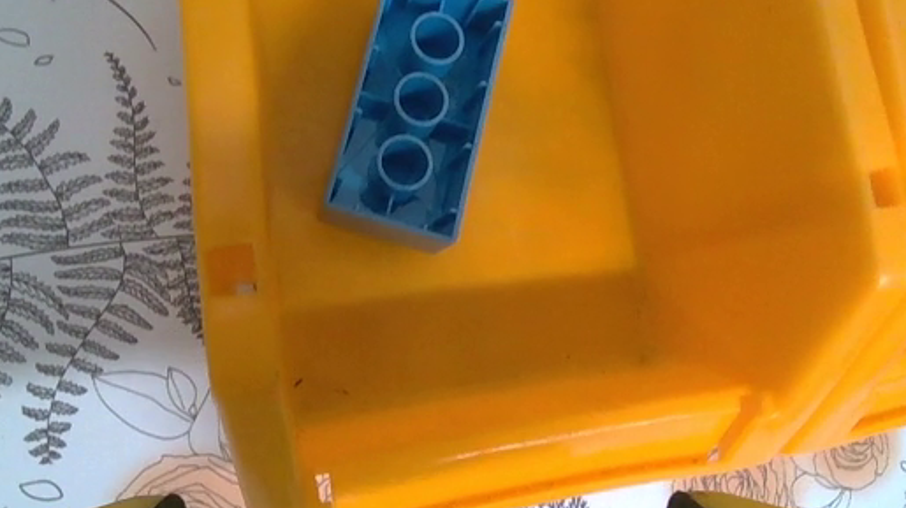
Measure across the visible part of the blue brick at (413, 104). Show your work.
Physical size ≈ 3.2 cm
Endpoints: (358, 89), (483, 124)
Size in the image = √((483 − 358)² + (124 − 89)²) = 130 px
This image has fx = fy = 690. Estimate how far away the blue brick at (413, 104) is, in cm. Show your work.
Depth = focal length × physical size / size in the image = 690 × 3.2 / 130 = 17.0 cm
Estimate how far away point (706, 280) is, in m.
0.166
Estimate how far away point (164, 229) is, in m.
0.170
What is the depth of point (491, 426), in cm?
13.7
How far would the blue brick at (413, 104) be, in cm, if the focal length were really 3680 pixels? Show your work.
Depth = focal length × physical size / size in the image = 3680 × 3.2 / 130 = 90.6 cm
